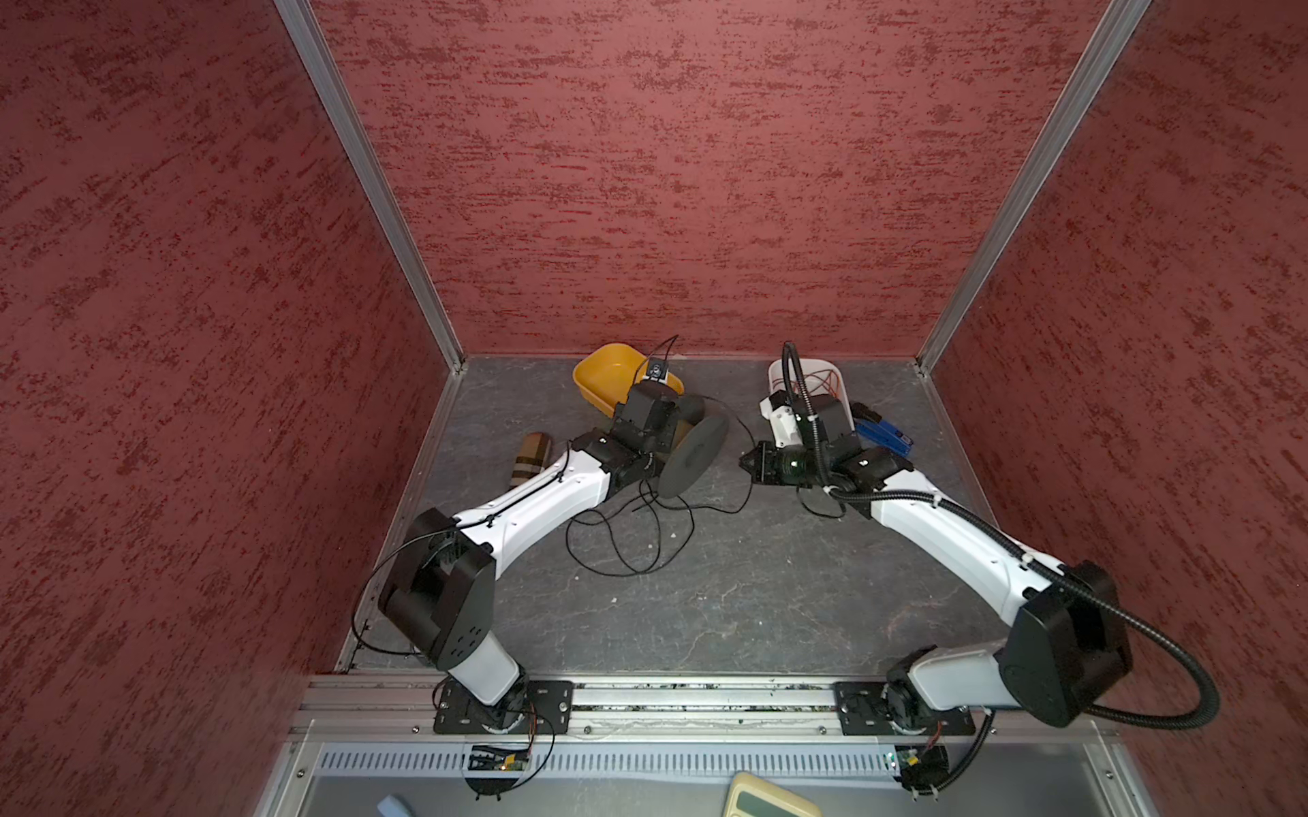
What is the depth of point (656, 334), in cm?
122.1
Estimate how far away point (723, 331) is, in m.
1.204
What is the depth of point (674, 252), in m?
1.027
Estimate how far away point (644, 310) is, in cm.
115.9
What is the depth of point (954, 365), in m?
1.177
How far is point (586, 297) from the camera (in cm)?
112.9
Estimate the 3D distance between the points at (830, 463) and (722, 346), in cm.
65.4
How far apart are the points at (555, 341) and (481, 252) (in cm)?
27.8
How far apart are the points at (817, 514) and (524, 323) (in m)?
0.825
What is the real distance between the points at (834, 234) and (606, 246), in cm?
46.6
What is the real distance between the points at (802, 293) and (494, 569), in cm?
89.9
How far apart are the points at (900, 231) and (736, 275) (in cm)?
33.6
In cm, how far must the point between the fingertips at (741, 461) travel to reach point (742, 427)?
5.9
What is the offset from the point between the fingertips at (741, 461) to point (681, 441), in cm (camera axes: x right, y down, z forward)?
-10.2, -3.4, 1.3
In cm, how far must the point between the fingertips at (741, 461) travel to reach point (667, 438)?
14.1
